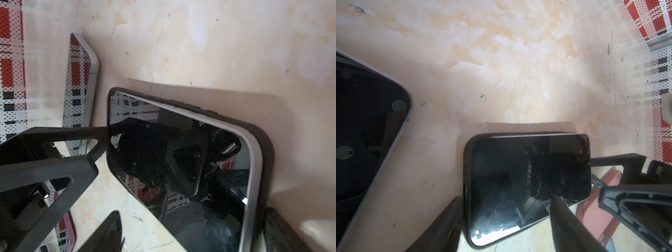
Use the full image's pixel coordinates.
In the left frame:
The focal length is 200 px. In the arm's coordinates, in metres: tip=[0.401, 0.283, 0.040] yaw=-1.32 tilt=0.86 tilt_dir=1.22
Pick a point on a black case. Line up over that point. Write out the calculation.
Black case: at (267, 169)
Going straight down, the gripper lands at: (205, 212)
Gap right in the image ≈ 0.028 m
Gap up in the image ≈ 0.026 m
Image right, in the arm's axes = (cos(yaw), sin(yaw)) = (cos(-1.32), sin(-1.32)) = (0.248, -0.969)
Image up, in the arm's axes = (-sin(yaw), cos(yaw)) = (0.969, 0.248)
Move = gap right * image right + gap up * image up = 0.028 * (0.248, -0.969) + 0.026 * (0.969, 0.248) = (0.032, -0.021) m
Target = tip + move = (0.401, 0.283) + (0.032, -0.021) = (0.433, 0.262) m
Length of the move = sqrt(0.032^2 + (-0.021)^2) = 0.038 m
Lined up before the move (within 0.02 m)? 0.038 >= 0.02, so no
